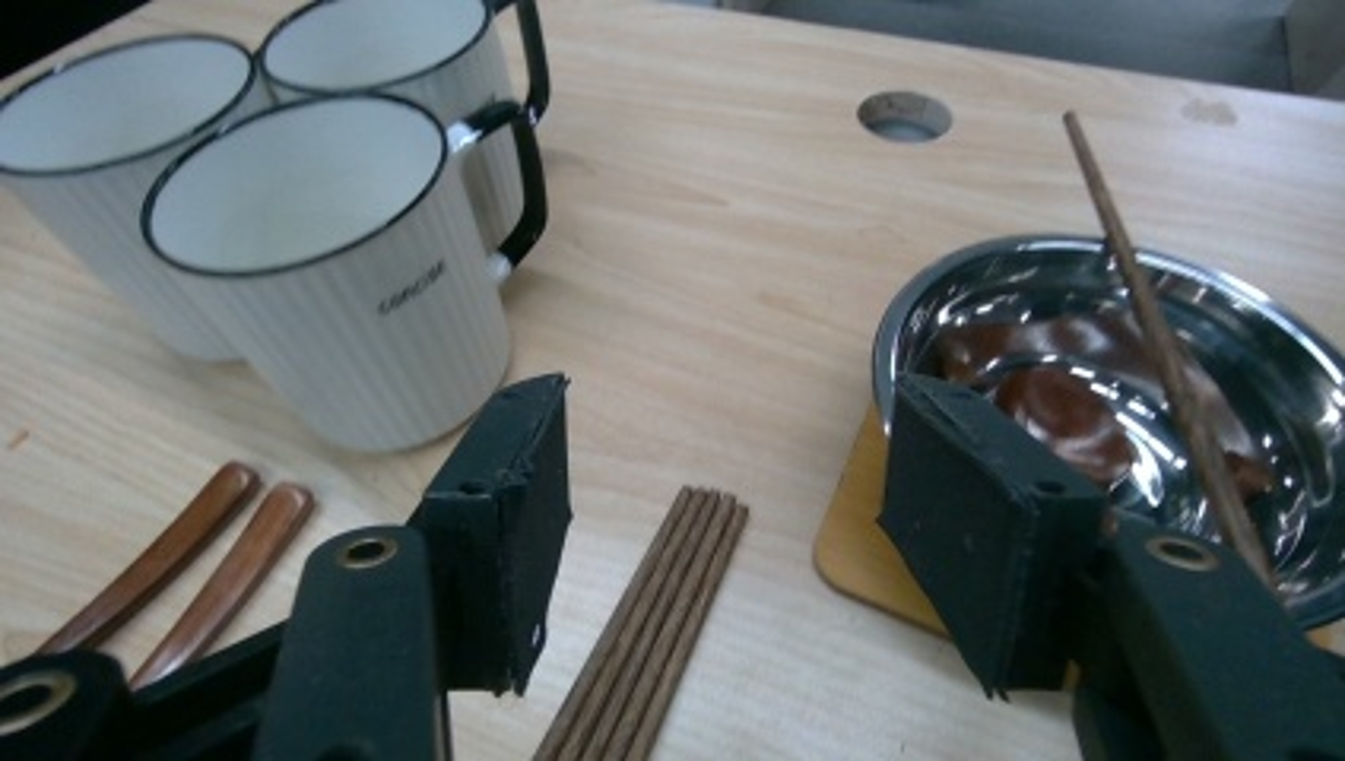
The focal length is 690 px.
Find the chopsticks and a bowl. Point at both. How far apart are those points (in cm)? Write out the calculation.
Chopsticks: pixel (651, 626), depth ≈ 20.7 cm
Bowl: pixel (1111, 394), depth ≈ 23.2 cm
Difference in the image plane ≈ 17.0 cm
Depth difference = 23.2 − 20.7 = 2.5 cm
Straight-line distance = √(difference in the image plane² + depth difference²) = √(17.0² + 2.5²) = 17.2 cm
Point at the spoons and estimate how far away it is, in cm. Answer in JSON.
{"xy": [169, 550], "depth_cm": 22.9}
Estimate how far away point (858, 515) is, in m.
0.225
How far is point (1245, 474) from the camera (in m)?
0.204
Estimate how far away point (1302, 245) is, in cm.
29.6
